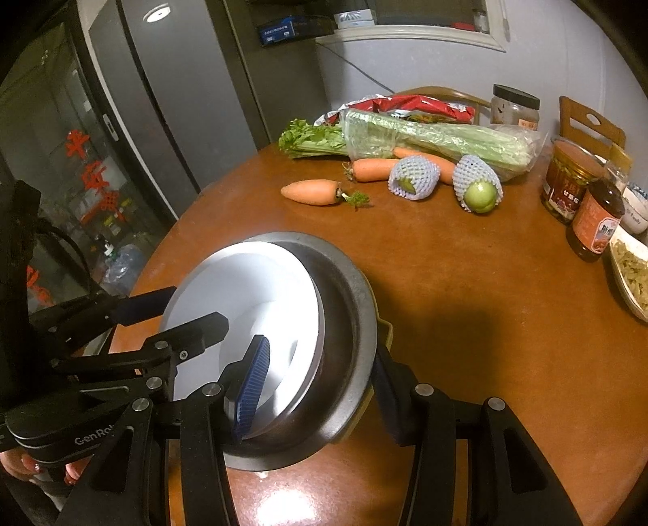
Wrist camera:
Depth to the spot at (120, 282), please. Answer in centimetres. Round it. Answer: It's roughly 105 centimetres from the lens.
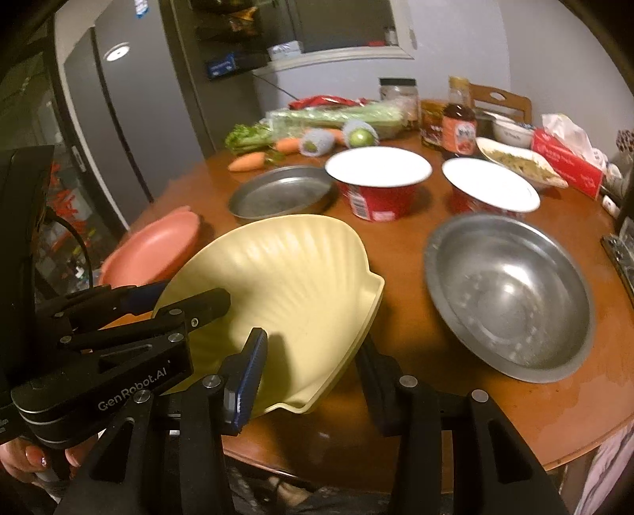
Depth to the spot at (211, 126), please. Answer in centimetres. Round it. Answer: It's roughly 86 centimetres from the lens.
